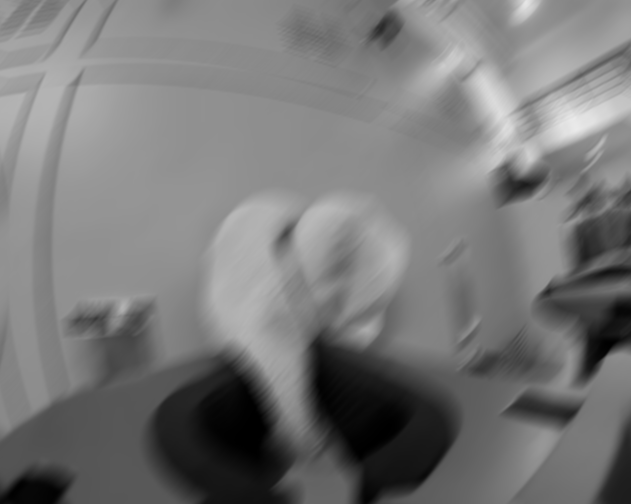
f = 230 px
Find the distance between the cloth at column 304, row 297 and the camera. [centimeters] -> About 10.2cm.
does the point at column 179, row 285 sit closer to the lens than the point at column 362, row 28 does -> Yes.
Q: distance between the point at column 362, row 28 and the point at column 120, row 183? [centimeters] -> About 36.9cm.
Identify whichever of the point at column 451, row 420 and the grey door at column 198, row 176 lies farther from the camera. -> The grey door at column 198, row 176.
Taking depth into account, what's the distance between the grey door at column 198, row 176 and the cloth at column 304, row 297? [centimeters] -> About 8.8cm.
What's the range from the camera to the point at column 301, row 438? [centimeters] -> About 8.4cm.
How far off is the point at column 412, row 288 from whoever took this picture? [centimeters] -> About 18.5cm.
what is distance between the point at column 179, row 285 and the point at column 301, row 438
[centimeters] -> About 9.0cm.
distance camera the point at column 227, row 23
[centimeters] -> About 13.5cm.
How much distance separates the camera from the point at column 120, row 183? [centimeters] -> About 9.1cm.
